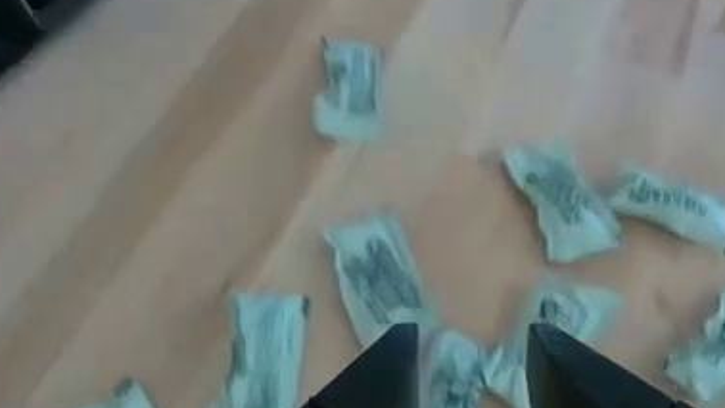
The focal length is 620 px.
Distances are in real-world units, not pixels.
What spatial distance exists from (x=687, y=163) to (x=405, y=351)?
223 millimetres

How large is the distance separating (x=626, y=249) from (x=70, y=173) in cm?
21.8

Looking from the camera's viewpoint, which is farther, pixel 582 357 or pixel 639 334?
pixel 639 334

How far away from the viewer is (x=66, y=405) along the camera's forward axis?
0.658ft

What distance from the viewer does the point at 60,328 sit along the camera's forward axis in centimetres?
21.6

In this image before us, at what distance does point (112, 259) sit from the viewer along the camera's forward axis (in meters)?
0.231

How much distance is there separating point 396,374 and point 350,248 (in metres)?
0.147

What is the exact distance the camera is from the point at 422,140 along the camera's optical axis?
0.876 ft

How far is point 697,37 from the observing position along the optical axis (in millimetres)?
312

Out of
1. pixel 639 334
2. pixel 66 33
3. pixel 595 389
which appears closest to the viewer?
pixel 595 389

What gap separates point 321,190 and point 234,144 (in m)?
0.042

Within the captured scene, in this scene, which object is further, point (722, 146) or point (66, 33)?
point (66, 33)

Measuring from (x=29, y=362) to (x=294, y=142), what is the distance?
4.86 inches

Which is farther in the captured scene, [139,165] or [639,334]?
[139,165]

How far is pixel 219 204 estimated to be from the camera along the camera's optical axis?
246 millimetres

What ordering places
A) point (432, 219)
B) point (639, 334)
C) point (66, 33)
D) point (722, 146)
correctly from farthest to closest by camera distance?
point (66, 33) > point (722, 146) > point (432, 219) > point (639, 334)

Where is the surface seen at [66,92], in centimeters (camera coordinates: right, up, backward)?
(-12.2, 4.6, -27.8)

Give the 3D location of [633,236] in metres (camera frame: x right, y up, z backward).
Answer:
(0.109, -0.013, -0.240)

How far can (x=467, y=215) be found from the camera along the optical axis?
0.802 feet

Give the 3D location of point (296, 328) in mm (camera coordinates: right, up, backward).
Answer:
(-22, -42, -211)

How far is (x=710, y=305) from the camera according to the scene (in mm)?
222

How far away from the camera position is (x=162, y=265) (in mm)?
230

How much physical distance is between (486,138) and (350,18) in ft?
0.311
